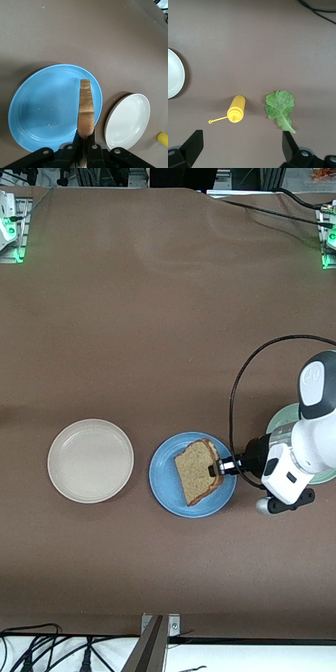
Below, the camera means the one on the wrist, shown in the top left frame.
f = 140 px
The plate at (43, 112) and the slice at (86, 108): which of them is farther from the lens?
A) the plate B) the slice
A

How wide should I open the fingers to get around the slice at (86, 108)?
1.5 cm

